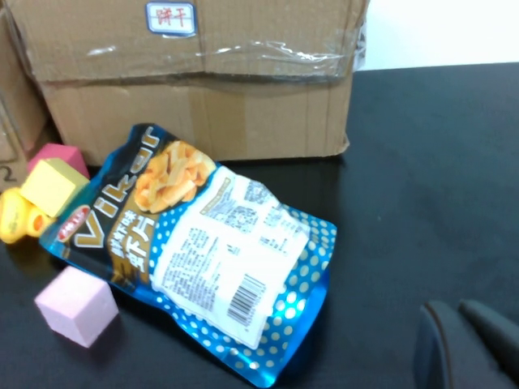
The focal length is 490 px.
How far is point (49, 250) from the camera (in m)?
0.403
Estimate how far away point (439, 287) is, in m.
0.388
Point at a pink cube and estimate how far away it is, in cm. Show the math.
Position in the image: (76, 304)
Edges: (51, 282), (105, 328)
Apparent size = sqrt((105 - 51)^2 + (328 - 282)^2) = 71 px
Real size ≈ 5.1 cm
Depth = focal length * real size / apparent size = 490 * 5.1 / 71 = 35.2 cm
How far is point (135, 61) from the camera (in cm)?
44.2
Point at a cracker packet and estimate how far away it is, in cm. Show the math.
Position in the image: (182, 232)
Edges: (159, 308), (244, 177)
Apparent size = sqrt((244 - 159)^2 + (308 - 177)^2) = 156 px
Real size ≈ 11.3 cm
Depth = focal length * real size / apparent size = 490 * 11.3 / 156 = 35.5 cm
